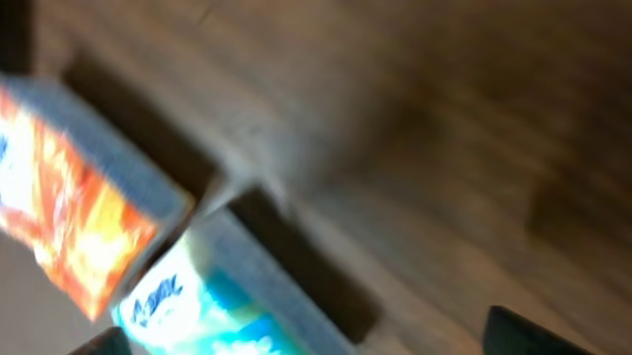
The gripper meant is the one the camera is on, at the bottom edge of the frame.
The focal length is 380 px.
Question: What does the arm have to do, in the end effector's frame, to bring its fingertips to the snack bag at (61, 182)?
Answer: left by 75 millimeters, up by 28 millimeters, forward by 42 millimeters

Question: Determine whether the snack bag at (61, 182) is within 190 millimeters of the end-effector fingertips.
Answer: yes

